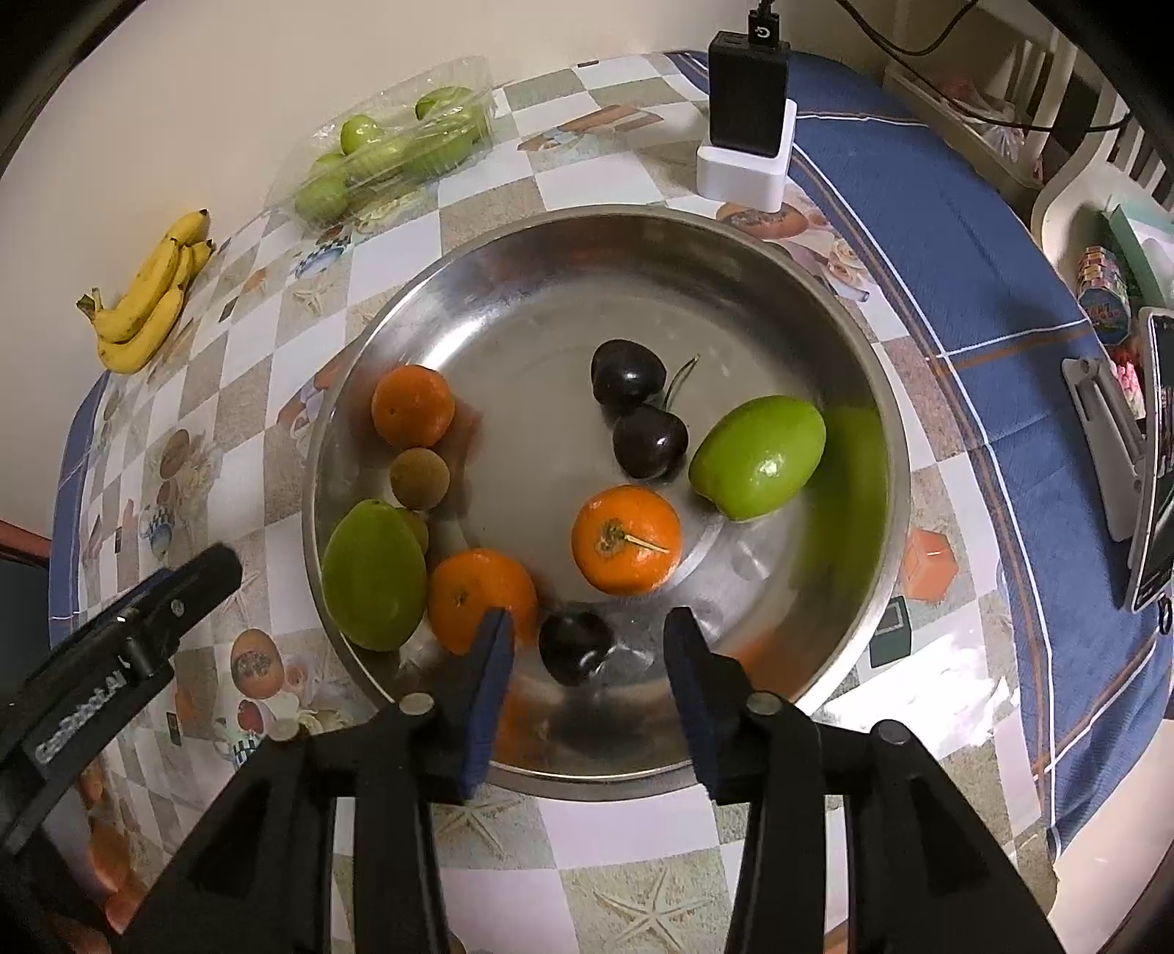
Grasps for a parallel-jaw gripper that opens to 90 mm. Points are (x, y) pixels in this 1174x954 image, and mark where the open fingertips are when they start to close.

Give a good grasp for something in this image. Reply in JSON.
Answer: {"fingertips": [[547, 506], [719, 589]]}

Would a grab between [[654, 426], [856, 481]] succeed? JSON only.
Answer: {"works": false, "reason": "blocked"}

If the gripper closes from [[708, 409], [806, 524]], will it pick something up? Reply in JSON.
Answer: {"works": true}

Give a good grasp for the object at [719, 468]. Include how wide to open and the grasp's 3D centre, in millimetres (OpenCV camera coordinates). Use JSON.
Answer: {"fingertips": [[704, 411], [807, 523]], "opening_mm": 58, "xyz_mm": [64, -15, 159]}

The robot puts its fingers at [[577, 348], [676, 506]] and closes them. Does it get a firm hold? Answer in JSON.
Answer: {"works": false, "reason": "blocked"}

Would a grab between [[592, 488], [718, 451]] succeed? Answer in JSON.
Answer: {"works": false, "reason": "blocked"}

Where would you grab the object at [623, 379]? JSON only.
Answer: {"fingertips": [[575, 428], [696, 392]]}

